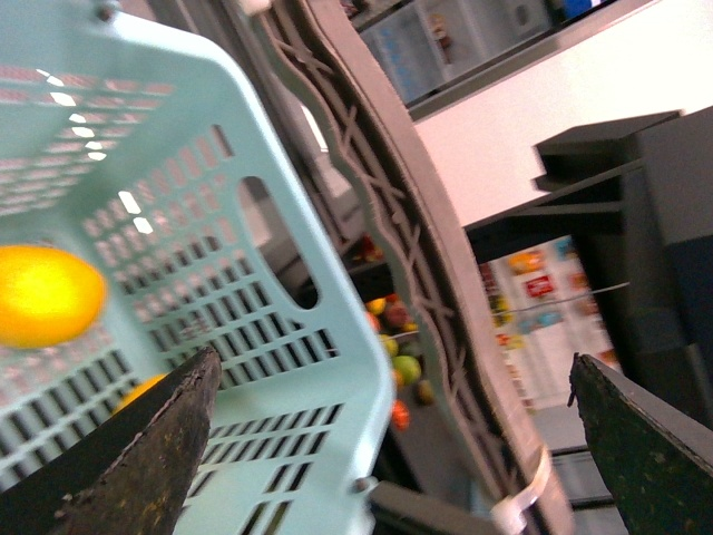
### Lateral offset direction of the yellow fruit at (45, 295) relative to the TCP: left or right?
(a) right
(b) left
(b) left

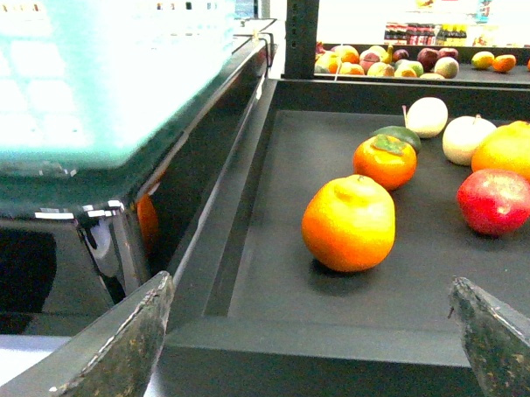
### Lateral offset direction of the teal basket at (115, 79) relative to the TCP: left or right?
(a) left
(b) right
(a) left

